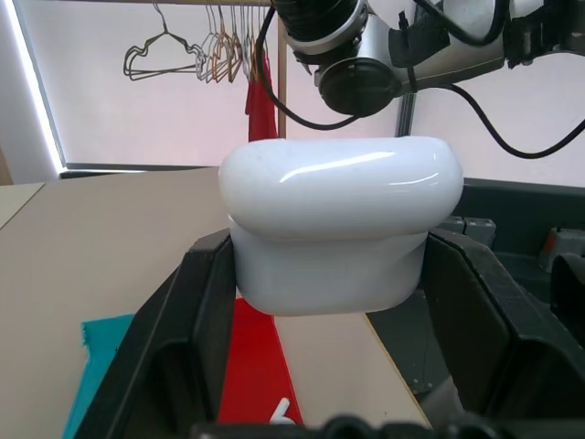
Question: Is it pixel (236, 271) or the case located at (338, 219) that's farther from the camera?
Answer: pixel (236, 271)

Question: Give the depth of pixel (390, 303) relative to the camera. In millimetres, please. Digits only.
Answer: 95

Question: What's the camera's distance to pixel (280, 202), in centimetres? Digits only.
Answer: 7.2

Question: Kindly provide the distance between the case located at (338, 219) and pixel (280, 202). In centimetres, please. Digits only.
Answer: 1.3

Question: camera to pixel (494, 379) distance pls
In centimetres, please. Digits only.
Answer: 6.3

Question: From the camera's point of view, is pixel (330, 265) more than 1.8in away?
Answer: Yes

